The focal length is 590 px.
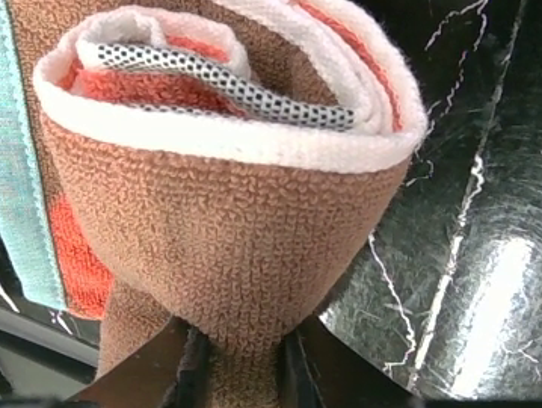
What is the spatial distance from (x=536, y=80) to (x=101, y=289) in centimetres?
13.4

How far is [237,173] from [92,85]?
1.50 inches

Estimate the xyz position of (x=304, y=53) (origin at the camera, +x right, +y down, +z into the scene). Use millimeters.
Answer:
(6, -29, 114)

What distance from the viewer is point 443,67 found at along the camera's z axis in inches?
4.95

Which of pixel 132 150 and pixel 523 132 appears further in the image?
pixel 523 132

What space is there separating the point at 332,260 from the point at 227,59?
1.72 inches

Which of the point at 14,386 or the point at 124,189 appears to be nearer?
the point at 124,189

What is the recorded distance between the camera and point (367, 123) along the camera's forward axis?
103mm

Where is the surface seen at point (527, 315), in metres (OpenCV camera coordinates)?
(0.068, 0.029, 0.157)

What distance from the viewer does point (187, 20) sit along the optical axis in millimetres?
117

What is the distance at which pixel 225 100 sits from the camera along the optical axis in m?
0.110

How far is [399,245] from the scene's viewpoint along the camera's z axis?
6.33 inches

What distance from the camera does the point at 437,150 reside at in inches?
5.45

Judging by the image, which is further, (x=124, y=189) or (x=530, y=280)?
(x=530, y=280)

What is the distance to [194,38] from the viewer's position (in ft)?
0.382

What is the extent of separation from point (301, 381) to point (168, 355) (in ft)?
0.072

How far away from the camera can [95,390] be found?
0.082 meters

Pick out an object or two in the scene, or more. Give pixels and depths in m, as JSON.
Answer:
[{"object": "orange-red towel", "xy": [218, 185], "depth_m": 0.094}]
